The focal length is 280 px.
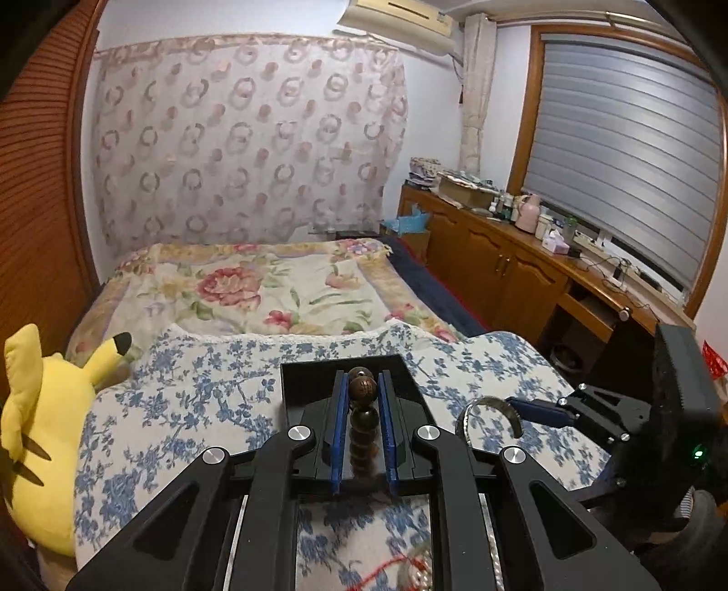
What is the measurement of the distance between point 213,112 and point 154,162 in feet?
1.660

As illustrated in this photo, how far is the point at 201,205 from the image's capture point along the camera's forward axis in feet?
5.200

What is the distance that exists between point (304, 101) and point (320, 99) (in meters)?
0.109

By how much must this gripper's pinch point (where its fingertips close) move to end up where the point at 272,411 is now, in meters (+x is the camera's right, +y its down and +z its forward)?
(-0.097, 0.075, 0.145)

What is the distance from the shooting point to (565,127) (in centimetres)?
115.9

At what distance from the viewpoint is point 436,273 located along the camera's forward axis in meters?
1.923

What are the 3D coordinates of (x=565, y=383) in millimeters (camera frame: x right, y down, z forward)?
(335, 123, 365)

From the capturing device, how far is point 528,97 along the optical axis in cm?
126.5

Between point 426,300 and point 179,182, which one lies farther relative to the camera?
point 179,182

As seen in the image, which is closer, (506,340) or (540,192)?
(506,340)

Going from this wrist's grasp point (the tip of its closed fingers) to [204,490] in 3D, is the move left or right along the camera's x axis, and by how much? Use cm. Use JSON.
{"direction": "left", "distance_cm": 3.9}

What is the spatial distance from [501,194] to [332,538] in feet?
6.603

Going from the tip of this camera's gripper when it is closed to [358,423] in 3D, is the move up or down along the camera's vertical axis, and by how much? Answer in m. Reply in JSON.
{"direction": "down", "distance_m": 0.018}

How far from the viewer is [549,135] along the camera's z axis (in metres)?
1.294

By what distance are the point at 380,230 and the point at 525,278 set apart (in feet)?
3.792

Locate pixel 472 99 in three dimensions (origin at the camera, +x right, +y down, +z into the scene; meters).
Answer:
(0.827, -1.592, 1.558)

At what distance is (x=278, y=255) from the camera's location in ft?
3.984

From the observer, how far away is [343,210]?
2043 millimetres

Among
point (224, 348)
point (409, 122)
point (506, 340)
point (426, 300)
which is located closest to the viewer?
point (506, 340)

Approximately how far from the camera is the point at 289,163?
1697mm

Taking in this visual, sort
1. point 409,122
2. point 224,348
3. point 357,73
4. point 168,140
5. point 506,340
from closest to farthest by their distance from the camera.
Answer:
point 506,340
point 224,348
point 168,140
point 357,73
point 409,122

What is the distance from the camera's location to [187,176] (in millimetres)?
1424

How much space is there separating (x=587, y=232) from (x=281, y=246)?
69.87 inches

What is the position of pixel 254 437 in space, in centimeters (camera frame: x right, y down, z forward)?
(-11.0, 12.9, 24.4)

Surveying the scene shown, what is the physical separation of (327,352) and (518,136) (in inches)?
75.74

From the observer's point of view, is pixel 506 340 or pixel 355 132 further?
pixel 355 132

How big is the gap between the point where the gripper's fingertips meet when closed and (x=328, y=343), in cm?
63.5
